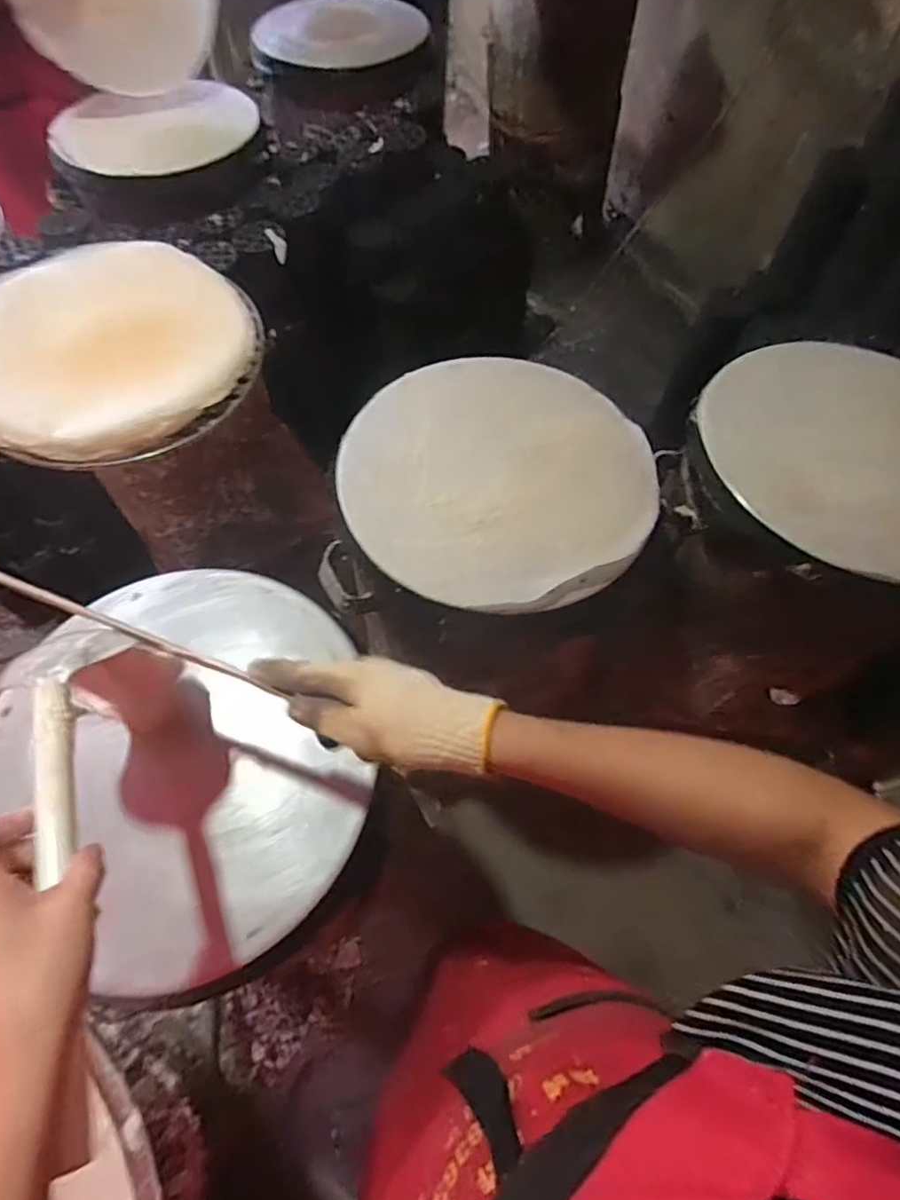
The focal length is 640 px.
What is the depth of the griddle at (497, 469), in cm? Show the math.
Edges: (333, 481), (658, 481)
Physical span ~ 38.8 cm
Span in pixels = 658 - 333 = 325 px
Distance = focal length * physical span / span in pixels = 640 * 38.8 / 325 = 76.4 cm
